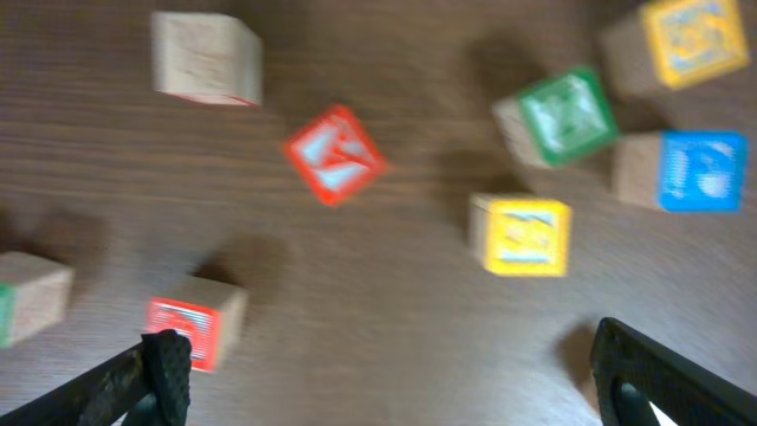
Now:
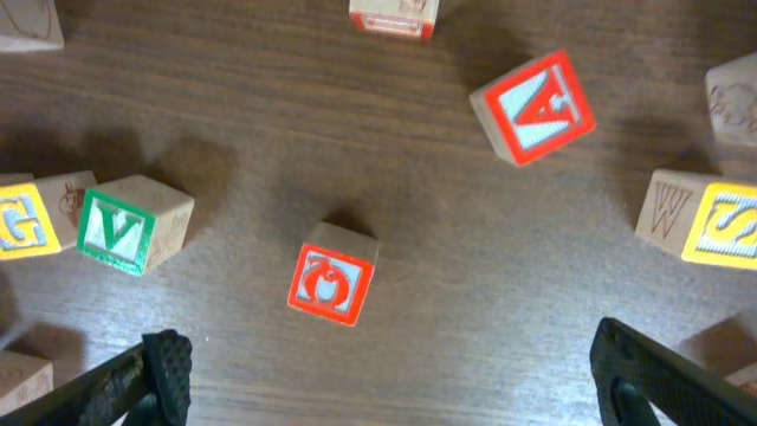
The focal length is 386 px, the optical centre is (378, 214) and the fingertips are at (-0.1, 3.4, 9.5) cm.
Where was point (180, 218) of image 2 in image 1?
[48, 287]
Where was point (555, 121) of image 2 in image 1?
[351, 164]
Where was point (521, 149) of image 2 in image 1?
[328, 191]
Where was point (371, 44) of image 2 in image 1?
[209, 115]
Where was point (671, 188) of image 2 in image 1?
[480, 210]
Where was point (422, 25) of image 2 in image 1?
[231, 97]
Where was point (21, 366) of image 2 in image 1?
out of view
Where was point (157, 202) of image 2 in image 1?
[21, 275]
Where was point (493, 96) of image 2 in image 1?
[293, 148]
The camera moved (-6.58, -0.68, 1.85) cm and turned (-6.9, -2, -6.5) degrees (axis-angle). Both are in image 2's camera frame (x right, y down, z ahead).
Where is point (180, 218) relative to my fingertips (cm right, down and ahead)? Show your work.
In image 1: (48, 287)
Lens distortion: small
Without the rotation = (48, 287) rotated by (6.9, 2, 6.5) degrees = (70, 203)
Disparity in x = 70 - 180 = -110 px
Pixels from centre = 70 - 378 = -308 px
Depth = (focal length · move right - pixels from centre · move ahead) / disparity = (386 · (-6.58) - (-308) · 1.85) / (-110) = (-2539.88 - (-569.8)) / (-110) = -1970.08 / (-110) = 17.9 cm
Right of the camera = (x - centre x) · depth / focal length = (180 - 378) · 17.9 / 386 = -9.2 cm
Down from the camera = (y - centre y) · depth / focal length = (218 - 214) · 17.9 / 386 = 0.2 cm
From the fingertips = (right, down, depth) - fingertips = (-9.2, 0.2, 17.9) - (-0.1, 3.4, 9.5) = (-9.1, -3.2, 8.4) cm
Between the fingers? no
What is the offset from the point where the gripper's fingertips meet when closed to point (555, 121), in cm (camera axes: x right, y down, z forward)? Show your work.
In image 1: (351, 164)
Lens distortion: small
Without the rotation = (351, 164) rotated by (6.9, 2, 6.5) degrees = (373, 114)
Disparity in x = 373 - 555 = -182 px
Pixels from centre = 373 - 378 = -5 px
Depth = (focal length · move right - pixels from centre · move ahead) / disparity = (386 · (-6.58) - (-5) · 1.85) / (-182) = (-2539.88 - (-9.25)) / (-182) = -2530.63 / (-182) = 13.9 cm
Right of the camera = (x - centre x) · depth / focal length = (555 - 378) · 13.9 / 386 = 6.4 cm
Down from the camera = (y - centre y) · depth / focal length = (121 - 214) · 13.9 / 386 = -3.3 cm
From the fingertips = (right, down, depth) - fingertips = (6.4, -3.3, 13.9) - (-0.1, 3.4, 9.5) = (6.5, -6.7, 4.4) cm
Between the fingers? no
